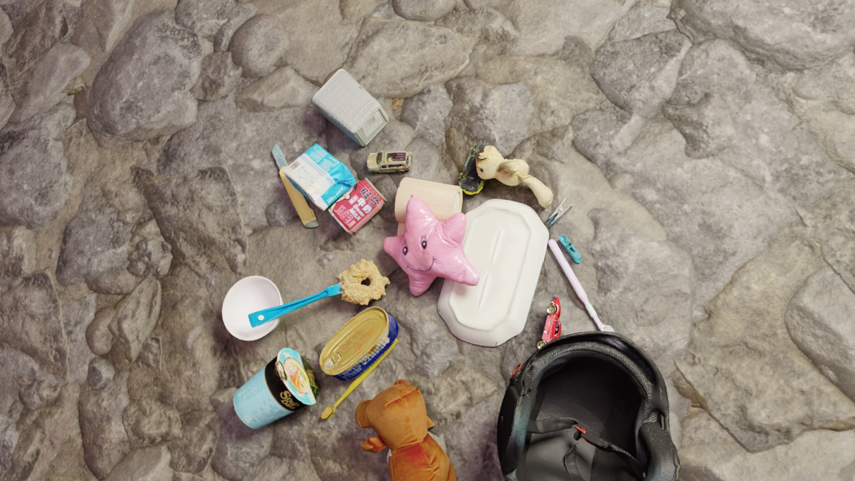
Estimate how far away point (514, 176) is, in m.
1.042
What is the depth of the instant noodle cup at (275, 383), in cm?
107.2
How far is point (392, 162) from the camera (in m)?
1.154
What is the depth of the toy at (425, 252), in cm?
105.6
